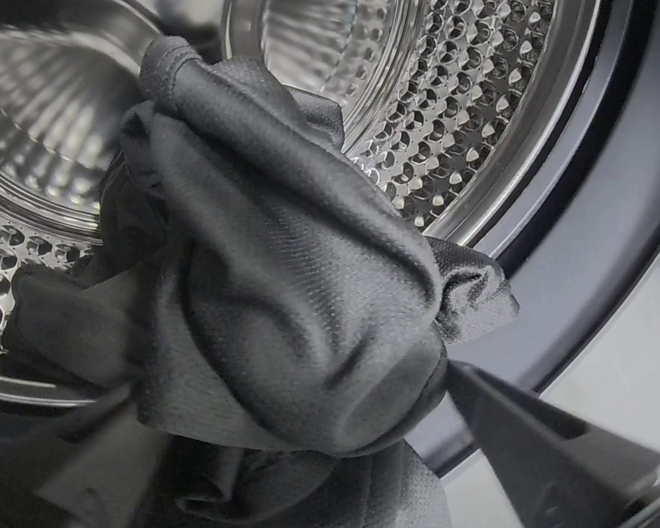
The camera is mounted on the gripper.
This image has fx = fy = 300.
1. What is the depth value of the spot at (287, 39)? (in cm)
21.4cm.
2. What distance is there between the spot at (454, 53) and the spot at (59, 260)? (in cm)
41.8cm.
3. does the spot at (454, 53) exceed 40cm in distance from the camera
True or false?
False.
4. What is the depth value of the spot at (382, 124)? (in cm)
31.1cm.
